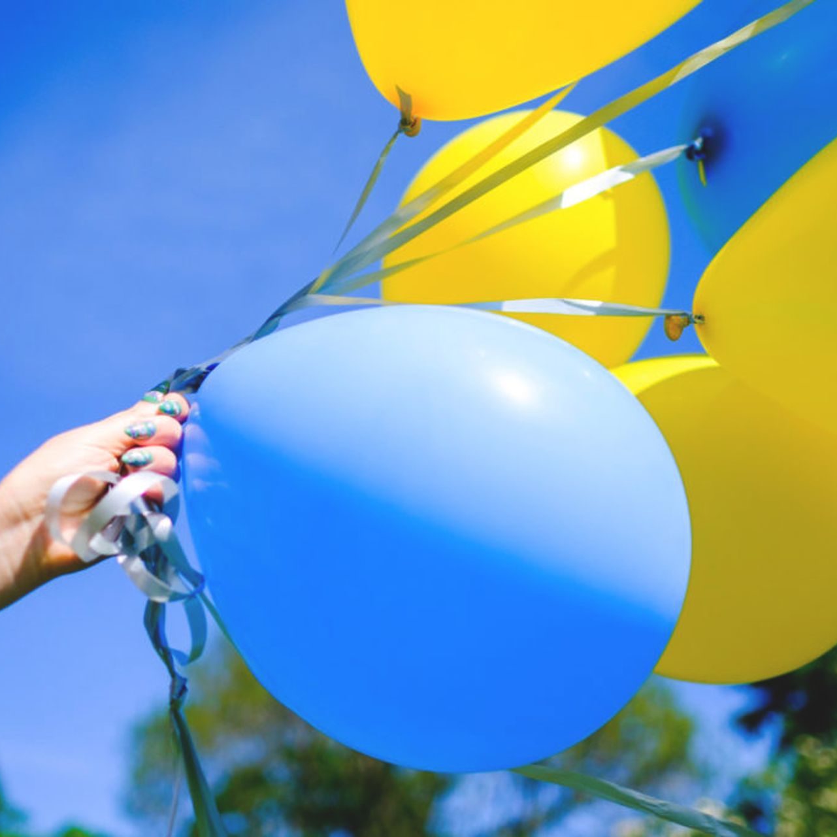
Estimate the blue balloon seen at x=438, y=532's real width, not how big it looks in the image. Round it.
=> 26 cm.
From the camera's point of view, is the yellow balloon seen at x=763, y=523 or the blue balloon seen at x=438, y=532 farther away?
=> The yellow balloon.
